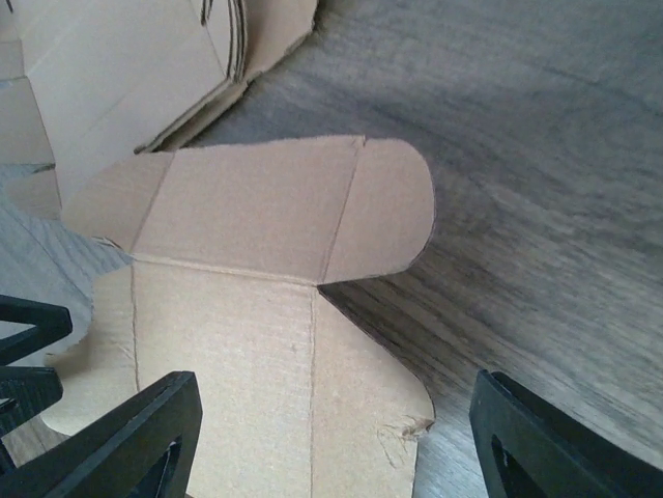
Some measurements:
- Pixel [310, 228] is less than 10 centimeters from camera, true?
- no
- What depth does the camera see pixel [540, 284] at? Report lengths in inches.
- 6.6 inches
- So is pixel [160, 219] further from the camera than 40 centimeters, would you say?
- no
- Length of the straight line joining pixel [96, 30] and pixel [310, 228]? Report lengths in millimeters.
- 290 millimeters
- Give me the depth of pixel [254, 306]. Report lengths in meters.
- 0.154 meters
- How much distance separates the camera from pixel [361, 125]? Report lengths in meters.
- 0.216 meters
